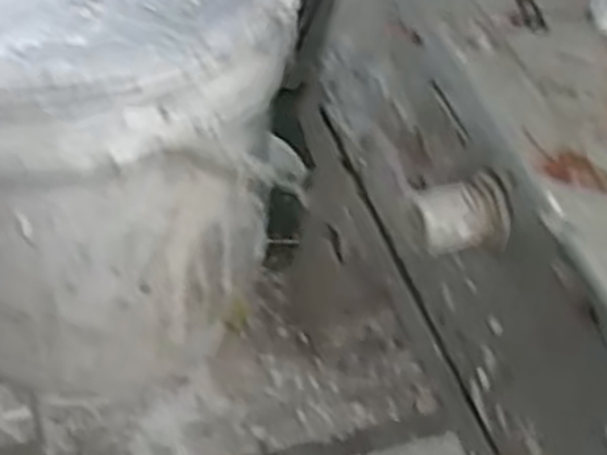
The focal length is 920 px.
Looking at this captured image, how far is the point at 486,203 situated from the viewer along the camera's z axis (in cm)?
31.6

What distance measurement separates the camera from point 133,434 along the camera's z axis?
1.618 ft

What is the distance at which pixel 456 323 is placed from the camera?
1.168 ft

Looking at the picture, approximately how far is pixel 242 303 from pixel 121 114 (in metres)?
0.187

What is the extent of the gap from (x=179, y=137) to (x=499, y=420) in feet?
0.538

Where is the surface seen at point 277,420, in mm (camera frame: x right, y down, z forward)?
(-16, 105, 528)

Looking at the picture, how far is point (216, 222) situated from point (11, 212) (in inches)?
4.02

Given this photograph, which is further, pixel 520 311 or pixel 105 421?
pixel 105 421

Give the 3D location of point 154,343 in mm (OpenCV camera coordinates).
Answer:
(-77, 59, 480)

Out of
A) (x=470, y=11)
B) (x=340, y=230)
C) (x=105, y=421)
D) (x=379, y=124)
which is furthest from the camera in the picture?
(x=105, y=421)

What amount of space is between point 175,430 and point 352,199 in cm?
17.1

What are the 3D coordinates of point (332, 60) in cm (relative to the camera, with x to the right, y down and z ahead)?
(1.3, -7.6, 41.9)

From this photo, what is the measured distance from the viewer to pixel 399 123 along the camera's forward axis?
0.368 m

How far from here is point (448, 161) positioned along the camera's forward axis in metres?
0.340

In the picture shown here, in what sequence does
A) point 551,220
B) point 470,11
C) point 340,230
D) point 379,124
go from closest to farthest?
point 551,220, point 470,11, point 379,124, point 340,230

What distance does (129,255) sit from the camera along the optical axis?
43.5 cm

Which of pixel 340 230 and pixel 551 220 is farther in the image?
pixel 340 230

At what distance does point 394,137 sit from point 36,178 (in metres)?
0.151

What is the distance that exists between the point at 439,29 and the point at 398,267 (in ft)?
0.347

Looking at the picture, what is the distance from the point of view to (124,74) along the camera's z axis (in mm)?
366

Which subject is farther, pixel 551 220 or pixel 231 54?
pixel 231 54

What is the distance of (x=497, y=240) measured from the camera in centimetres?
31.4

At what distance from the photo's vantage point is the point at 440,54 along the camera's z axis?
0.334 metres
